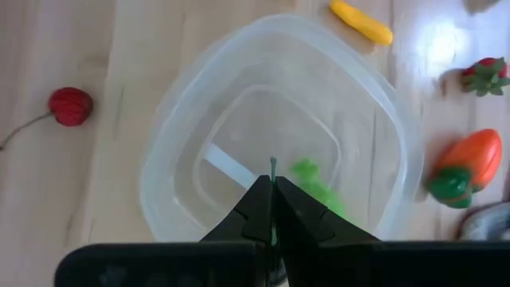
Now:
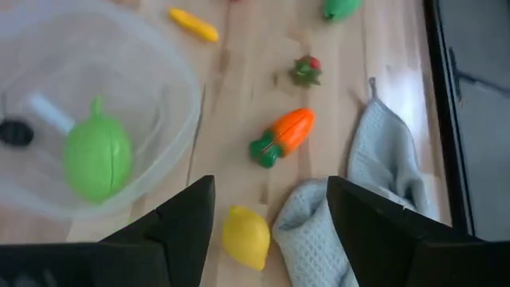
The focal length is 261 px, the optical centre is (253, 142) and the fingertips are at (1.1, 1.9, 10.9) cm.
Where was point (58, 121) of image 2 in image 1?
[237, 175]
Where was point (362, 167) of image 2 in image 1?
out of view
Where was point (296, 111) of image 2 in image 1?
[480, 132]
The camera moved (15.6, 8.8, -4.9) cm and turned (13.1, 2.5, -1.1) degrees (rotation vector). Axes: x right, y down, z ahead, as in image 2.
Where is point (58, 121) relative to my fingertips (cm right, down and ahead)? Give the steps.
In image 1: (237, 175)
Lens distortion: small
With the camera's turn undone = (237, 175) rotated by (-13.1, -2.5, 1.1) degrees = (223, 238)
Parallax in x = 223 - 58 = 165 px
Pixels from centre = 223 - 253 = -30 px
Depth = (focal length * move right - pixels from centre * move ahead) / parallax = (261 * 15.6 - (-30) * (-4.9)) / 165 = (4071.6 - 147) / 165 = 3924.6 / 165 = 23.8 cm
Right of the camera: about -18.0 cm
Down from the camera: about -2.0 cm
Offset = (right, down, depth) - fingertips = (-18.0, -2.0, 23.8) - (1.1, 1.9, 10.9) = (-19.1, -3.9, 12.9) cm
Would the fingertips close on that exact spot? no
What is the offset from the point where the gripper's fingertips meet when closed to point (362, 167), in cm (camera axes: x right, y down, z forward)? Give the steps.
In image 1: out of view, so can't triangulate
Depth by eye: about 32.6 cm
Right of the camera = (x - centre x) * depth / focal length = (362 - 253) * 32.6 / 261 = 13.6 cm
Down from the camera = (y - centre y) * depth / focal length = (167 - 142) * 32.6 / 261 = 3.1 cm
Offset = (right, down, depth) - fingertips = (13.6, 3.1, 32.6) - (1.1, 1.9, 10.9) = (12.5, 1.2, 21.7) cm
Would the fingertips close on that exact spot? no
